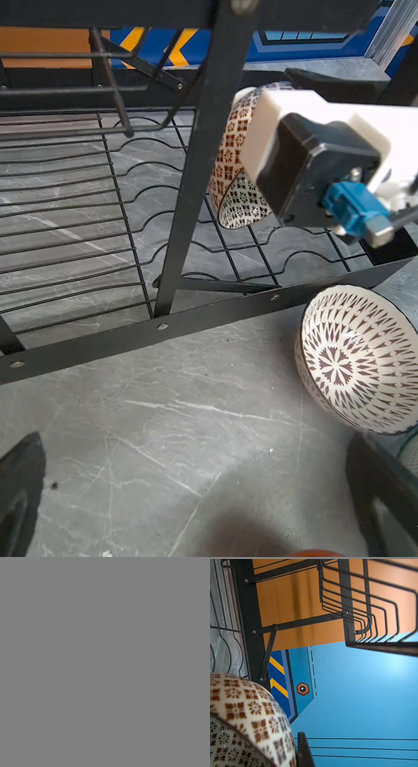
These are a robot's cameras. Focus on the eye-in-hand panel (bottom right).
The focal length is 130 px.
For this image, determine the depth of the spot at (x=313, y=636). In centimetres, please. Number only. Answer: 42
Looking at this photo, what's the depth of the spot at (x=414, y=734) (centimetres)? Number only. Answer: 47
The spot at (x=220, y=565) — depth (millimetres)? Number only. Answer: 244
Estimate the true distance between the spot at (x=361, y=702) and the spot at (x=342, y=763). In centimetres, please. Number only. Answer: 24
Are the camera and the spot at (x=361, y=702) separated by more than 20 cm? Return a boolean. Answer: true
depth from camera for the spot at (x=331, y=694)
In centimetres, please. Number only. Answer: 45
